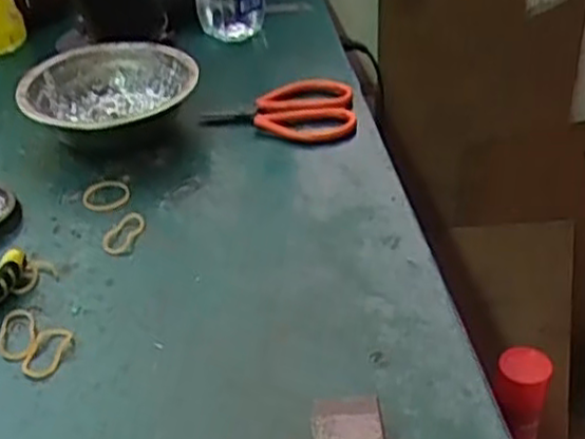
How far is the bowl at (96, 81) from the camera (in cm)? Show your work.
Endpoints: (15, 102), (199, 68)
Real span ~ 13.9 cm
Span in the image = sqrt((199 - 15)**2 + (102 - 68)**2) = 187 px
Focal length ~ 770 px
Distance from the camera = focal length * real span / span in the image = 770 * 13.9 / 187 = 57.2 cm
